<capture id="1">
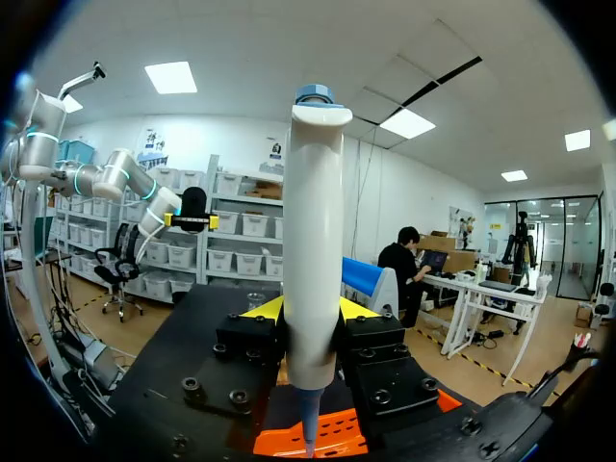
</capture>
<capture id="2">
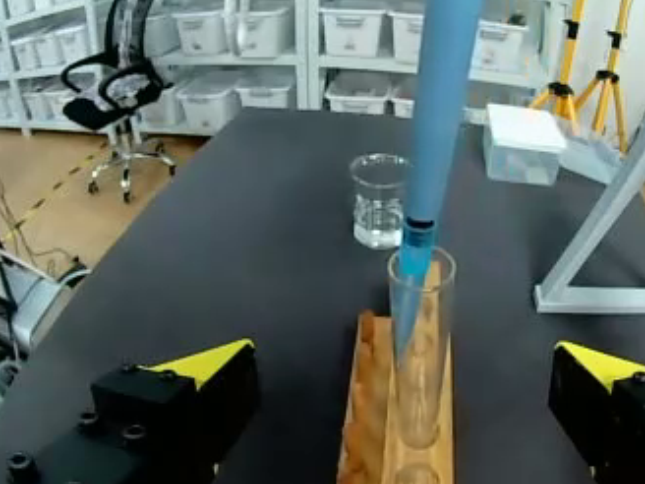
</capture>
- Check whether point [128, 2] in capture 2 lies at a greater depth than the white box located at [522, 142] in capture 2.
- yep
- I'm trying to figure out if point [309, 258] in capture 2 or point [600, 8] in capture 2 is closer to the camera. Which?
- Point [309, 258] in capture 2 is closest.
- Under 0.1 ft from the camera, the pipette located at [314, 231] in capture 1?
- nope
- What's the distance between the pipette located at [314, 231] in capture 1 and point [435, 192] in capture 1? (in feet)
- Just about 14.4 ft.
